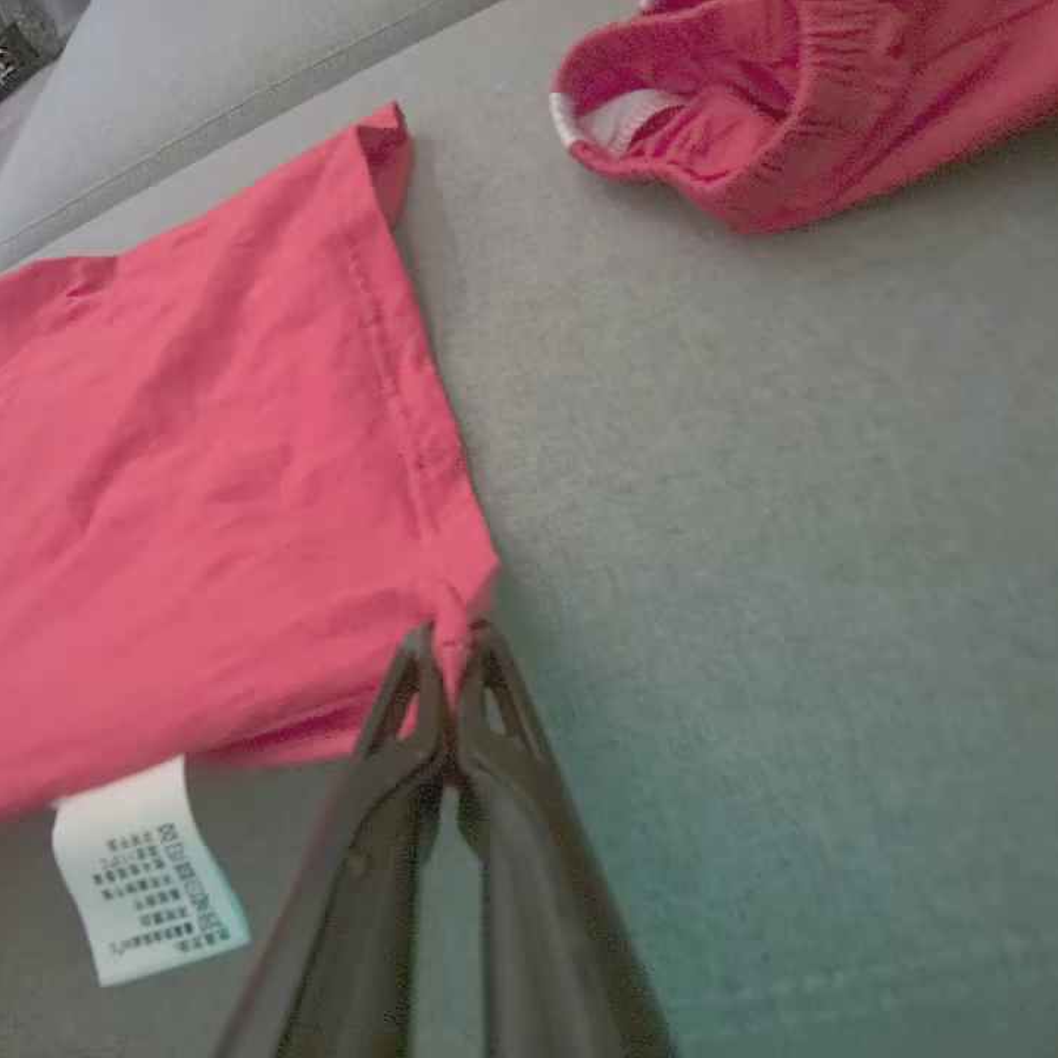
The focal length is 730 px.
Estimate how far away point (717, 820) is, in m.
0.151
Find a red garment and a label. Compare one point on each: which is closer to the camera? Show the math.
Red garment: pixel (93, 567), depth ~ 21.8 cm
Label: pixel (165, 920), depth ~ 11.7 cm
Compare the depths: 11.7 < 21.8
Answer: label
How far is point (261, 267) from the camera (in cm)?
26.7
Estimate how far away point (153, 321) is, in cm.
27.7
